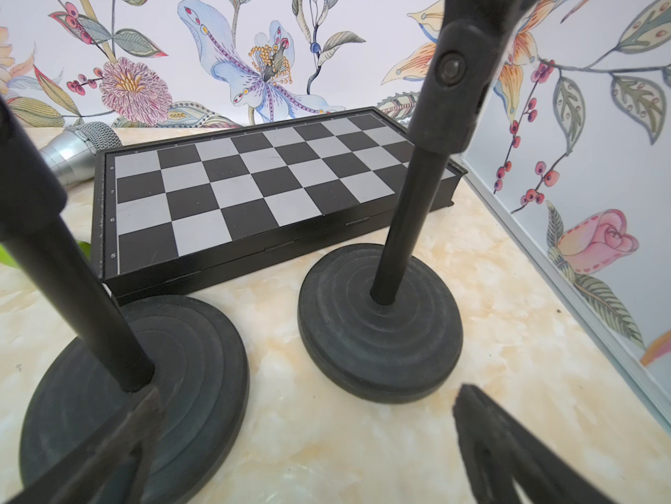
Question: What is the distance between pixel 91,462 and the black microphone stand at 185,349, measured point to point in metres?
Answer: I'd say 0.116 metres.

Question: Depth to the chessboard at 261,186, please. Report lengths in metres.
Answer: About 0.262 metres from the camera.

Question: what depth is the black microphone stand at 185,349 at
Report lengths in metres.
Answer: I'd say 0.174 metres.

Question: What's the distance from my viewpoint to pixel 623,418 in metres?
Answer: About 0.216 metres.

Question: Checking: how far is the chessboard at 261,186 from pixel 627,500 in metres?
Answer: It comes to 0.295 metres.

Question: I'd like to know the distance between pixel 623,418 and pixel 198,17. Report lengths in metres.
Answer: approx 0.530 metres

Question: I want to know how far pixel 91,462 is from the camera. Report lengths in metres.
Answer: Its depth is about 0.065 metres.

